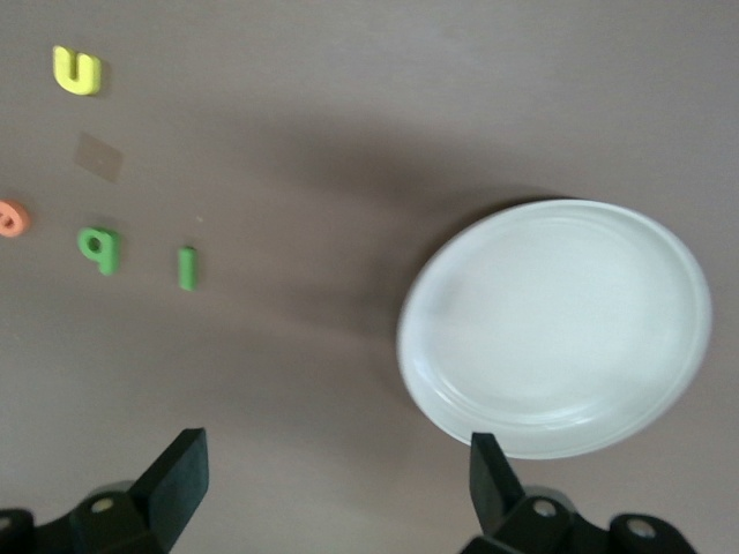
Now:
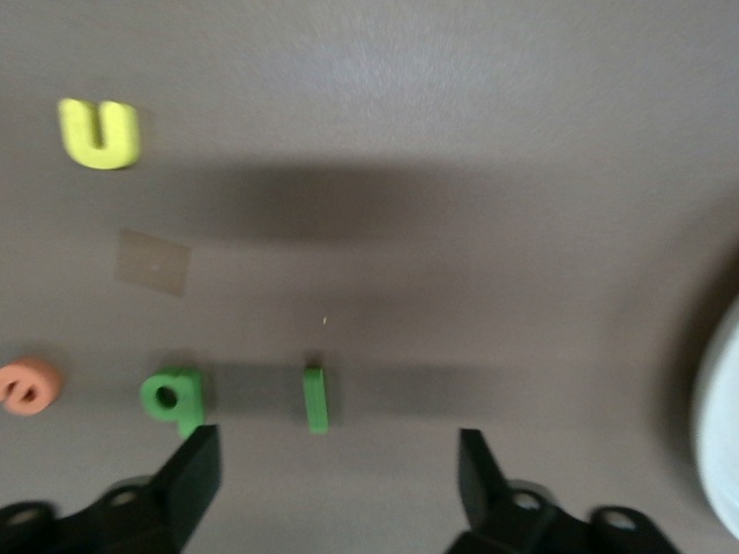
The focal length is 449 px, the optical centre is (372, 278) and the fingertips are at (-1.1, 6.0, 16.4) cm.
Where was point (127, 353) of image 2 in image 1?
[74, 211]
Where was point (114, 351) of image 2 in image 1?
[66, 208]
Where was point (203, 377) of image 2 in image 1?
[120, 238]
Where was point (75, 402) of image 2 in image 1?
[37, 236]
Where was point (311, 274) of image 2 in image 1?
[196, 187]
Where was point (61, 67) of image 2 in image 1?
[56, 25]
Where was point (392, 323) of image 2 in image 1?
[241, 231]
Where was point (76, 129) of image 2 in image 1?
[61, 66]
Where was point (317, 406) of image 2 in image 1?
[186, 273]
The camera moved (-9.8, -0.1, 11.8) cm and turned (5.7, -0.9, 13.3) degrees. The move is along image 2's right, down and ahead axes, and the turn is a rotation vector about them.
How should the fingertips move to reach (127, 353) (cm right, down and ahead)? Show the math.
Same point in image 1: (74, 211)
Lens distortion: too large to triangulate
Estimated depth ≈ 20.1 cm
Right of the camera = (x - centre x) · depth / focal length = (127 - 372) · 20.1 / 449 = -11.0 cm
Down from the camera = (y - centre y) · depth / focal length = (353 - 278) · 20.1 / 449 = 3.4 cm
Offset = (right, down, depth) - fingertips = (-11.0, 3.4, 20.1) - (-1.1, 6.0, 16.4) = (-9.9, -2.6, 3.7) cm
Between the fingers? no
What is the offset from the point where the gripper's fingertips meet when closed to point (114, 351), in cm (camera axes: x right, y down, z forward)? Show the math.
Same point in image 1: (66, 208)
Lens distortion: small, but there's too little parallax to triangulate reliably
Estimated depth ≈ 20.1 cm
Right of the camera ≈ -11.7 cm
Down from the camera ≈ 3.3 cm
Offset = (right, down, depth) - fingertips = (-11.7, 3.3, 20.1) - (-1.1, 6.0, 16.4) = (-10.6, -2.7, 3.7) cm
Between the fingers? no
